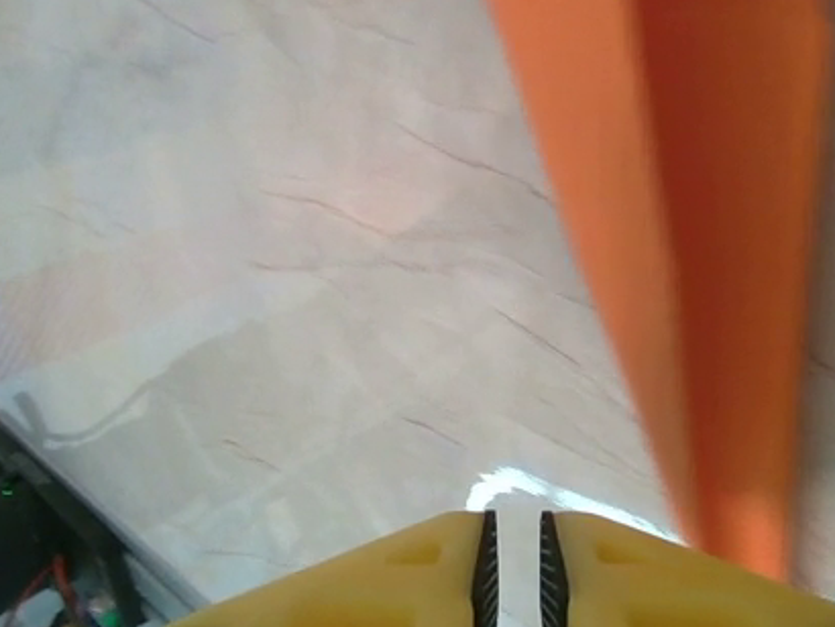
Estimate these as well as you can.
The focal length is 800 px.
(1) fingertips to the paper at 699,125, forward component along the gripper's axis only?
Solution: approximately 2.0 centimetres
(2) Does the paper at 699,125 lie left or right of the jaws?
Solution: right
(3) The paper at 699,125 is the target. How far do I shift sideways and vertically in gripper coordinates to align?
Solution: right 2.0 centimetres and up 4.5 centimetres
